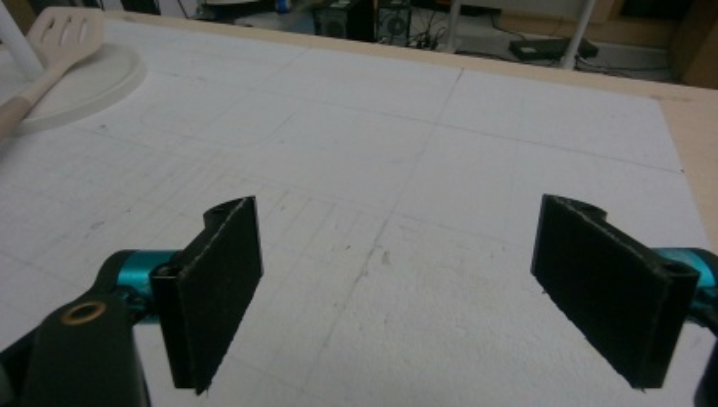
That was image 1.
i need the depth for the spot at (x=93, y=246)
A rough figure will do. ~238 millimeters
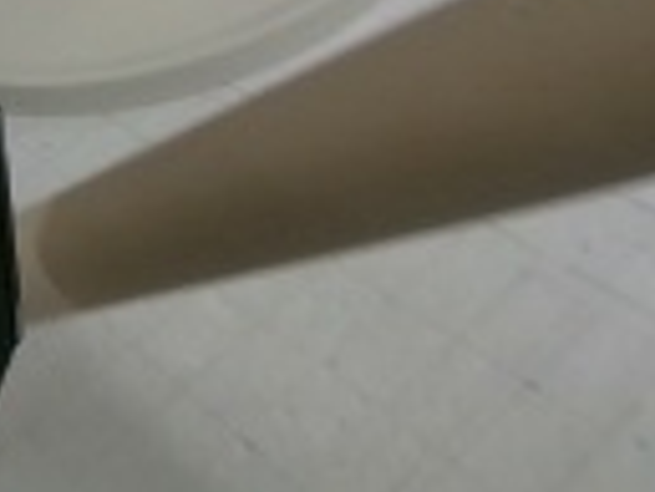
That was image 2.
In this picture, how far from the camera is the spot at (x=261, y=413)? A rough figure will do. ~241 millimeters
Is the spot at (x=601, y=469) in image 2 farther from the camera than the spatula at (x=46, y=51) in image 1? nope
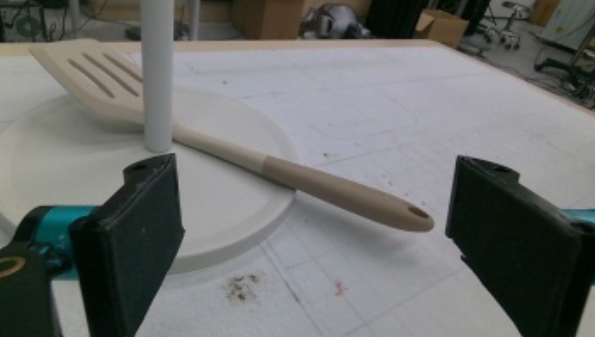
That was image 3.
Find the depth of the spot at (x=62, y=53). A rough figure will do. ~277 millimeters
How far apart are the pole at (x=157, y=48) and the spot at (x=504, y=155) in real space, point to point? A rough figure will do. ~358 millimeters
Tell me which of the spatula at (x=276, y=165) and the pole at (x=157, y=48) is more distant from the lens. the spatula
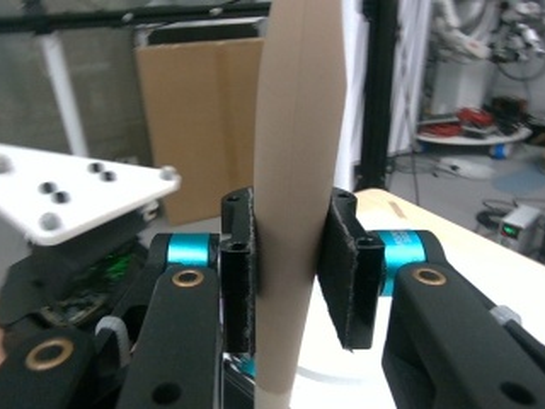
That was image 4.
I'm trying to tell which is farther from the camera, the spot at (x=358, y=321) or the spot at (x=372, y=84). the spot at (x=372, y=84)
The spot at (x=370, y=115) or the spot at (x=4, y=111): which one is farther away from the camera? the spot at (x=4, y=111)
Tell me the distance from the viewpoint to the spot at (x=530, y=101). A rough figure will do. ~2946 millimeters
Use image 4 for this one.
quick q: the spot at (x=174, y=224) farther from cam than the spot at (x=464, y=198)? nope
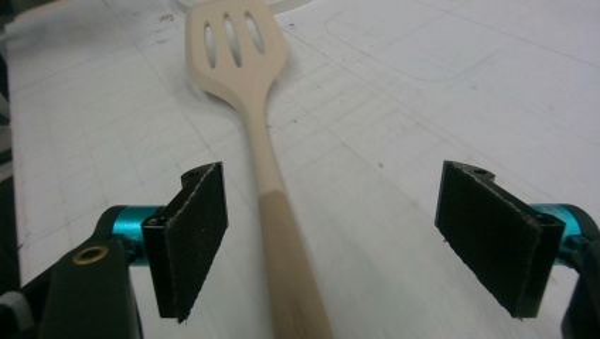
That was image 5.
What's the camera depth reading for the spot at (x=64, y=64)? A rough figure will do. ~311 millimeters
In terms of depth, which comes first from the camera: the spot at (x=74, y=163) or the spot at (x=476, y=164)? the spot at (x=476, y=164)
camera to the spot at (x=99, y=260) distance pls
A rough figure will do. ~60 millimeters
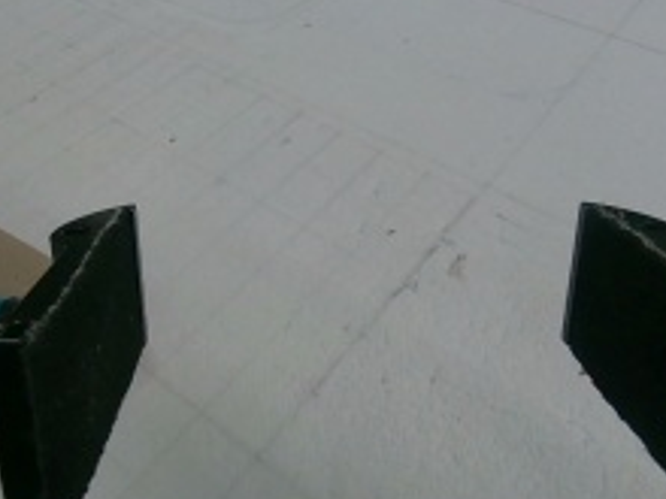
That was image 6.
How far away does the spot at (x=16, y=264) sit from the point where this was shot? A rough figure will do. ~196 millimeters
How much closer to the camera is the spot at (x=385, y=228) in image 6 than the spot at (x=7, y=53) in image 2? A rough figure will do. 117 millimeters
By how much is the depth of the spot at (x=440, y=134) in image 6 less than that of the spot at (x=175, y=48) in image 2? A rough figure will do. 68 millimeters
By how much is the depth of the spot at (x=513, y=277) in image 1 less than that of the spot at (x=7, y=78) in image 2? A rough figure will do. 118 millimeters
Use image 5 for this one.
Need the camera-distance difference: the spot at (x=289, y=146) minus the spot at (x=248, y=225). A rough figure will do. ~33 millimeters
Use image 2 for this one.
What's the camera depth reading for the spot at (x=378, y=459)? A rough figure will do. ~228 millimeters
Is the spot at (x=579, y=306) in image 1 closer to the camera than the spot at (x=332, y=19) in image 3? yep
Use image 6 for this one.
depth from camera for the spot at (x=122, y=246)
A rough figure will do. ~95 millimeters
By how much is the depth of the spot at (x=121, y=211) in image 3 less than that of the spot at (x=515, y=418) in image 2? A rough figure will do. 161 millimeters
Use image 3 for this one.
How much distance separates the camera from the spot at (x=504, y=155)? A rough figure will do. ~399 millimeters
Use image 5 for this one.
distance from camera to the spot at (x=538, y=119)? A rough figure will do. ~190 millimeters
